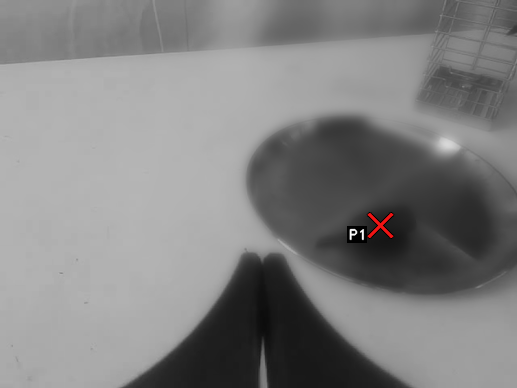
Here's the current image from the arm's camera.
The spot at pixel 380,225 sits 9.0 in from the gripper's fingertips.
